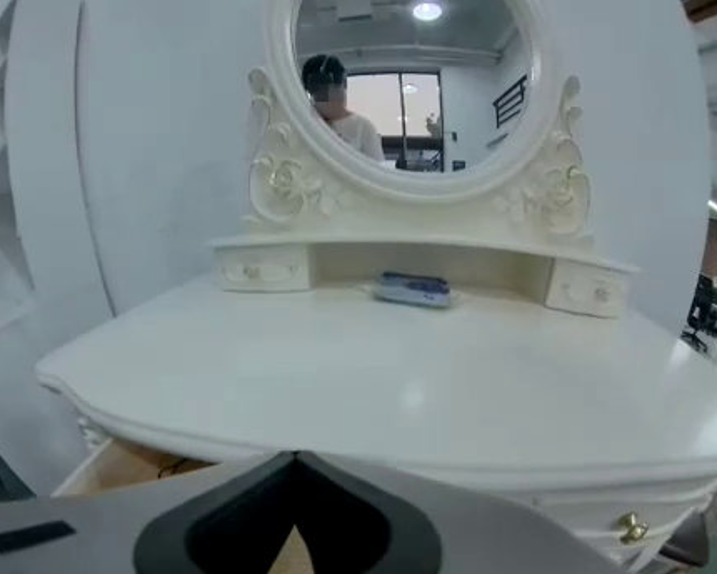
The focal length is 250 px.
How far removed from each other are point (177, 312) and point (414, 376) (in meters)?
0.342

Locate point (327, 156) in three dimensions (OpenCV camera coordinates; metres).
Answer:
(-0.047, -0.237, 0.440)

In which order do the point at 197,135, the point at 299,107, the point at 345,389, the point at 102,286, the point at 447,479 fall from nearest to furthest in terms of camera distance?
the point at 447,479
the point at 345,389
the point at 299,107
the point at 197,135
the point at 102,286

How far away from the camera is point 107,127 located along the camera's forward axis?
18.32 inches

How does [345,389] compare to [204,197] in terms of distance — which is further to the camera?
[204,197]

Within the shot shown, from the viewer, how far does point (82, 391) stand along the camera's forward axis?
13.1cm

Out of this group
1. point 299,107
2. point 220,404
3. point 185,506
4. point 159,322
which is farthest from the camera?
point 299,107

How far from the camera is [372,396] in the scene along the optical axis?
7.03 inches

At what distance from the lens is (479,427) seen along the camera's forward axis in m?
0.154

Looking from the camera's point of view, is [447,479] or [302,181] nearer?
[447,479]

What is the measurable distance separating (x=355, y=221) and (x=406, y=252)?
109mm

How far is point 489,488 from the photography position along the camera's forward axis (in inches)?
4.61

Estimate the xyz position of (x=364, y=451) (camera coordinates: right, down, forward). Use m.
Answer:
(0.007, 0.095, 0.131)

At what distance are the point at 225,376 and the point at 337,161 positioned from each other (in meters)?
0.404

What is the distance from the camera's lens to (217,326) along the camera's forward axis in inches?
10.99

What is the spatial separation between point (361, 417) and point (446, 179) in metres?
0.432

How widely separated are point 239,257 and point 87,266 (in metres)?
0.701

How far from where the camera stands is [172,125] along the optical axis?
0.471 m

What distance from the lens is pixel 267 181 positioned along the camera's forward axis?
0.460m

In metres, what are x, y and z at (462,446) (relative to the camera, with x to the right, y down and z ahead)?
(0.069, 0.094, 0.138)

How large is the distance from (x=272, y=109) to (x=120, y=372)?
0.501 metres

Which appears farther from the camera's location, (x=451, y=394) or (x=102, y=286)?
(x=102, y=286)

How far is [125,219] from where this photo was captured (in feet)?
1.804
